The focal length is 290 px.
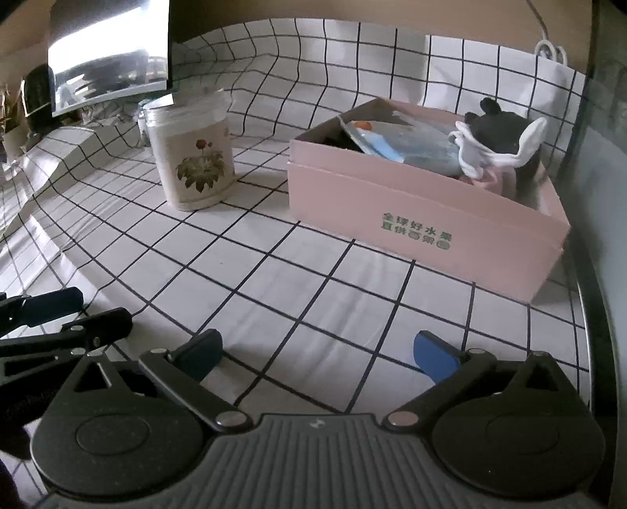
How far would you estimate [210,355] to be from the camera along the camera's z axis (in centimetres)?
11.7

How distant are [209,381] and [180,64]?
0.582 meters

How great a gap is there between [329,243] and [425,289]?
0.250 ft

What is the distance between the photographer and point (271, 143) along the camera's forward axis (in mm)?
360

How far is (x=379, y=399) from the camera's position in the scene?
5.29 inches

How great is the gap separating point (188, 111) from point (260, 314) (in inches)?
6.31

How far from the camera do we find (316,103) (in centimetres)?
35.7

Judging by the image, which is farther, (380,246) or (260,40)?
(260,40)

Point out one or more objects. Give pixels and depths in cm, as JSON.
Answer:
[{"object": "blue packet", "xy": [408, 144], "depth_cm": 20.0}, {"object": "black soft toy", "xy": [503, 129], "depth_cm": 20.1}, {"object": "flower label", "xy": [193, 152], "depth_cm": 20.8}, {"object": "pink cardboard box", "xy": [423, 219], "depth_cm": 17.9}]

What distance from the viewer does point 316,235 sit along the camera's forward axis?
0.730ft

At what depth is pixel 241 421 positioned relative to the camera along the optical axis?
56 millimetres

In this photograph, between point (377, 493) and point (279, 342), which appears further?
point (279, 342)

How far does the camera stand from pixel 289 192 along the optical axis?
22.2 cm

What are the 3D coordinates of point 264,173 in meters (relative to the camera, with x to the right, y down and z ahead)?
(-0.057, -0.099, 0.294)

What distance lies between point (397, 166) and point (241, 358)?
0.144m

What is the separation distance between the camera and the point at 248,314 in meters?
0.170

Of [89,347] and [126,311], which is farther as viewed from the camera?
[126,311]

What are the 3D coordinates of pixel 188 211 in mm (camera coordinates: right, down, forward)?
(-118, -51, 246)
